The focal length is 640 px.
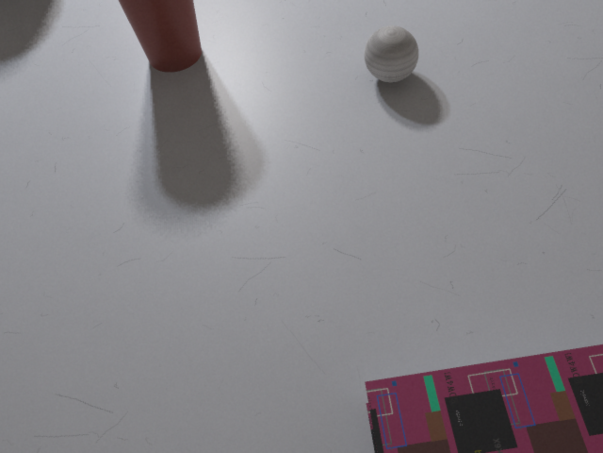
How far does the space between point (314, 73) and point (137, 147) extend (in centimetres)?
15.4

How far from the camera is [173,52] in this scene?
1.733ft

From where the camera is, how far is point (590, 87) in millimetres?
488

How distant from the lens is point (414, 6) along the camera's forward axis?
22.33 inches

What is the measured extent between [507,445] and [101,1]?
0.528m

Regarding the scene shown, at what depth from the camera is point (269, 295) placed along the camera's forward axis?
410 millimetres

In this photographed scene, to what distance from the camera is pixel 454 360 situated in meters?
0.372

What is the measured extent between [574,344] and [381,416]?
0.427 ft

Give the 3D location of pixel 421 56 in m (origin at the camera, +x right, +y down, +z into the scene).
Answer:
(0.099, -0.141, 0.528)

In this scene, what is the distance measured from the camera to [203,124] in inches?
19.94

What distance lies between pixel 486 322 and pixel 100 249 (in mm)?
260

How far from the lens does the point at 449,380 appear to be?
1.089ft

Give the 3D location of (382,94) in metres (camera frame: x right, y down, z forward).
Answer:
(0.065, -0.104, 0.506)

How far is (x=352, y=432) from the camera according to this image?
35.4 centimetres

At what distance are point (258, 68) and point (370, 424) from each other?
1.024ft

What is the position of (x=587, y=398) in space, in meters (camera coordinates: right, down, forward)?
(0.145, 0.087, 0.319)

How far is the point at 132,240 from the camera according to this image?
1.468 feet
